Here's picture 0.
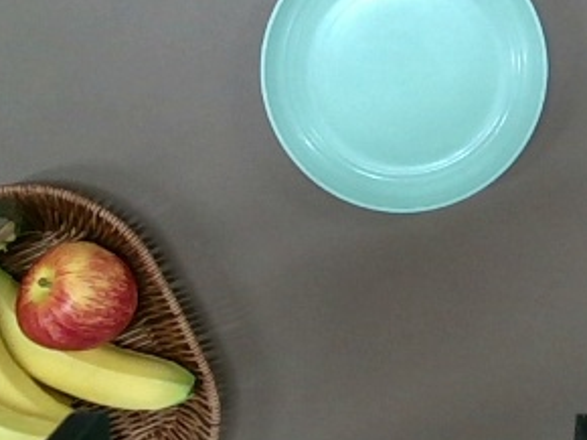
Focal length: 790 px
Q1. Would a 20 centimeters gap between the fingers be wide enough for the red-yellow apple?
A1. yes

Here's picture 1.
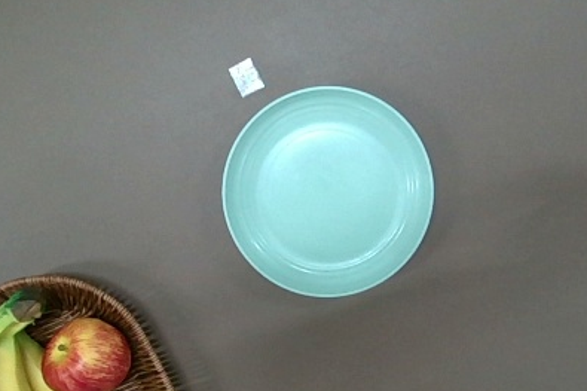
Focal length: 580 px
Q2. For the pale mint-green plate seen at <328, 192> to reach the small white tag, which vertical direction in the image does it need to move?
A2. up

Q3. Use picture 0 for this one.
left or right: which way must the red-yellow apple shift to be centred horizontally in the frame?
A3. right

